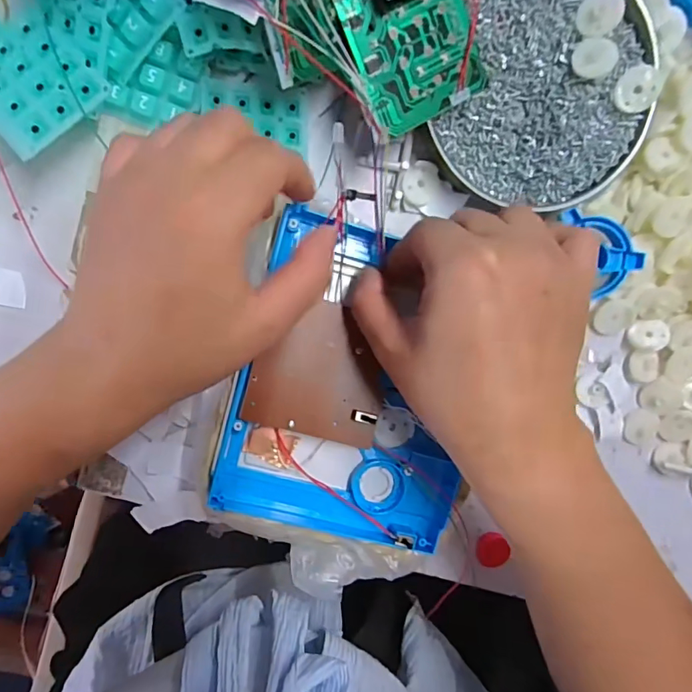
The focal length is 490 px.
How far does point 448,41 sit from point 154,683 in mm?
358

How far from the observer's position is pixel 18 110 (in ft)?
0.720

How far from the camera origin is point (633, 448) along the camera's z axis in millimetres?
351

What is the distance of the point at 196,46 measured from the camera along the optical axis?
9.65 inches

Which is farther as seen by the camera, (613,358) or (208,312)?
(613,358)

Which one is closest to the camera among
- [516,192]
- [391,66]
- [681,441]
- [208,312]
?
[208,312]

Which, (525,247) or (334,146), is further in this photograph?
(334,146)

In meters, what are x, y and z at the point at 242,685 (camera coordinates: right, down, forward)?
(-0.047, 0.152, 0.200)

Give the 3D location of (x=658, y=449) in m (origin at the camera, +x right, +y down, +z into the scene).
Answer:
(0.210, 0.073, 0.353)

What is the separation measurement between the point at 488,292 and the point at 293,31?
161 millimetres

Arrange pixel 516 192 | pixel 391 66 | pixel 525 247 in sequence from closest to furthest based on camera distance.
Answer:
pixel 525 247 → pixel 391 66 → pixel 516 192

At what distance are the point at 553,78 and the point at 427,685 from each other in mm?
394

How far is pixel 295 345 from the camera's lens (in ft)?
0.846

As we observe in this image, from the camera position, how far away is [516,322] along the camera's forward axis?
0.662ft

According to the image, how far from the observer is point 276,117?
0.284 meters

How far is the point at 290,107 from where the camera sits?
286mm

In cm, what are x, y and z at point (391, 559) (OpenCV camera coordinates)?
(2.5, 12.4, 27.6)

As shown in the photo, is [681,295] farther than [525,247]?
Yes

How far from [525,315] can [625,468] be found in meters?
0.214

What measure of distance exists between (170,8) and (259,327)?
167mm

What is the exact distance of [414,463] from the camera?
28.2 centimetres

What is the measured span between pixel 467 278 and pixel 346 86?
0.446ft

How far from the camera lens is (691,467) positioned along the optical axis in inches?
13.76
